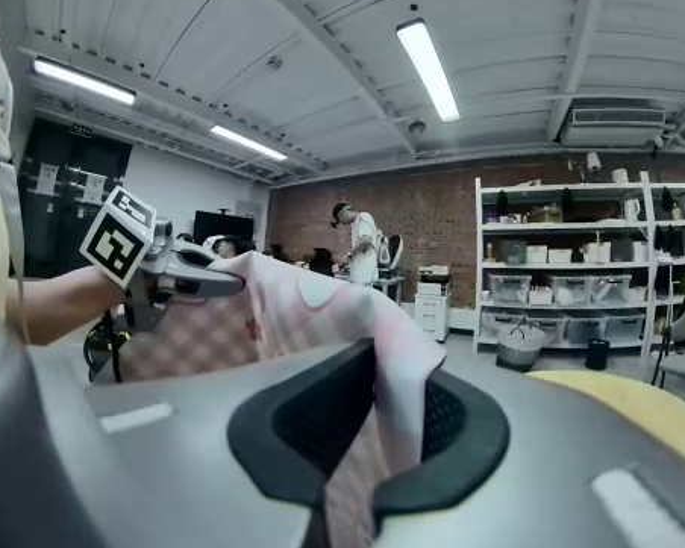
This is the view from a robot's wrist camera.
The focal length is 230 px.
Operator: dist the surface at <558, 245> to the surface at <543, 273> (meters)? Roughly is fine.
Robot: Best guess: 0.4 m.
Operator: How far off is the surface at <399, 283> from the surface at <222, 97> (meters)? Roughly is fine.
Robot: Approximately 3.5 m.
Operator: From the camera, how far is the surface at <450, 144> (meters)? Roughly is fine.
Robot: Its depth is about 2.8 m.
